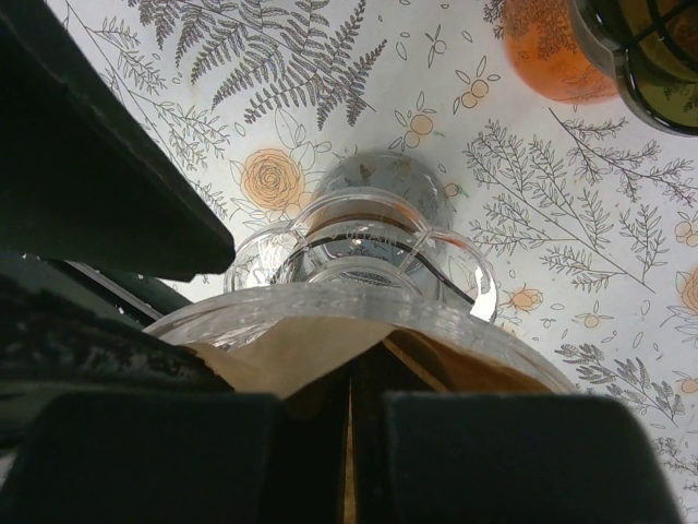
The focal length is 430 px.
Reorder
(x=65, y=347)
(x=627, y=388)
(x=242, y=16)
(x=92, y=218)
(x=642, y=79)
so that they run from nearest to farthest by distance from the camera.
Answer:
(x=65, y=347) < (x=92, y=218) < (x=642, y=79) < (x=242, y=16) < (x=627, y=388)

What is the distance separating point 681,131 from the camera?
0.114 meters

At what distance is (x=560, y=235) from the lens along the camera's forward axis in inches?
10.42

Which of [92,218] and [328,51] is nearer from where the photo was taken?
[92,218]

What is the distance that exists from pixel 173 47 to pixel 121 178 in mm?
227

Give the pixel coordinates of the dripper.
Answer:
(360, 297)

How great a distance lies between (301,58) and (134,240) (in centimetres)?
20.0

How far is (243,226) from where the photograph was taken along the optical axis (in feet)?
0.939

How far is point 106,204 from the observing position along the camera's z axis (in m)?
0.068

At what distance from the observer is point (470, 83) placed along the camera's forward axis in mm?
237

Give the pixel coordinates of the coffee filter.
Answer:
[289,352]

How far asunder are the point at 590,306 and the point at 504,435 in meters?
0.289

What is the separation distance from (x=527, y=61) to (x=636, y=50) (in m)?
0.133

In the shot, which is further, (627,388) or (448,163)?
(627,388)

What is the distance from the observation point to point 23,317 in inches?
1.52

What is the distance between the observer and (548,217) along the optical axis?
26.1 centimetres

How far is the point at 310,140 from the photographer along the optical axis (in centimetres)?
25.9

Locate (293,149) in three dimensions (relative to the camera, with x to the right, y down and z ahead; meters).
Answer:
(-0.036, -0.072, 0.262)

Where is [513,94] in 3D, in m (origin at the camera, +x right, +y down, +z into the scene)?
(0.089, -0.096, 0.237)
